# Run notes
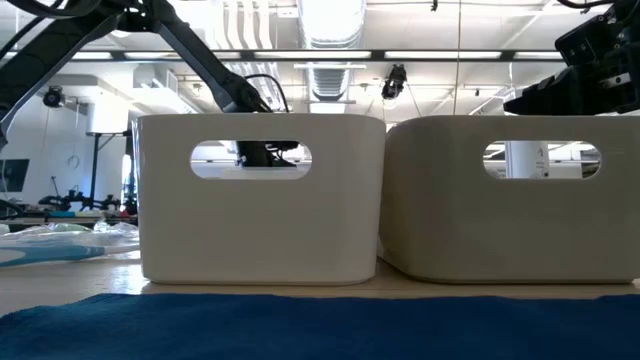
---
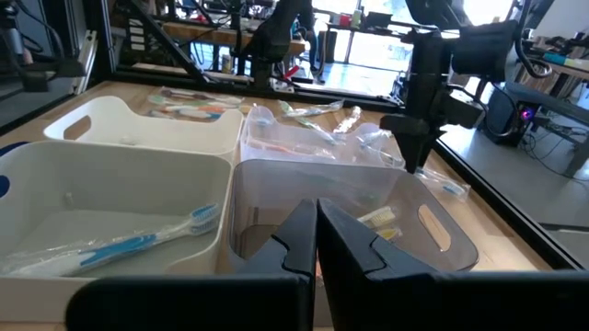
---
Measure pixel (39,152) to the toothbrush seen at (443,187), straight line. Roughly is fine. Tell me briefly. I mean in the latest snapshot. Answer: They're about 51 centimeters apart.
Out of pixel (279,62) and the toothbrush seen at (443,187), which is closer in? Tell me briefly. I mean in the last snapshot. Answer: Pretty sure it's the toothbrush seen at (443,187).
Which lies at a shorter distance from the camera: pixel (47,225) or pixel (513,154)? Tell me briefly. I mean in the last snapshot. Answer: Pixel (47,225).
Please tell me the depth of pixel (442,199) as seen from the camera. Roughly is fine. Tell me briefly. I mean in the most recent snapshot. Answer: It's roughly 45 centimeters from the lens.
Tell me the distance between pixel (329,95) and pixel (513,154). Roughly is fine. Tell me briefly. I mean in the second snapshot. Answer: I'd say 293 centimeters.
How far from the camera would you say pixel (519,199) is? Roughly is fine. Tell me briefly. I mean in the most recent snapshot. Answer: It's roughly 214 centimeters from the lens.
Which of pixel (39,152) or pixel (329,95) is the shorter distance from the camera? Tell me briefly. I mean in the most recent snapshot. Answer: The closer one is pixel (39,152).
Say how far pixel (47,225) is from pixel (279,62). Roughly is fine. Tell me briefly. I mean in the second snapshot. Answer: Around 59 centimeters, point to point.
